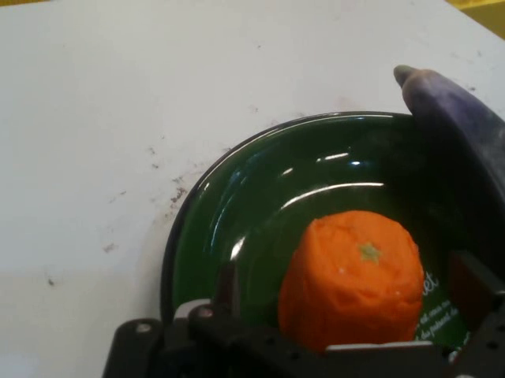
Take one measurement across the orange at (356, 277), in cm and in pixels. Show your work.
Actual span: about 5.9 cm
Edges: (281, 286), (423, 270)
Span in pixels = sqrt((423 - 281)^2 + (286 - 270)^2) = 143 px
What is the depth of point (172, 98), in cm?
33.3
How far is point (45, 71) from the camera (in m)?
0.344
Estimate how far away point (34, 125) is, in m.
0.302
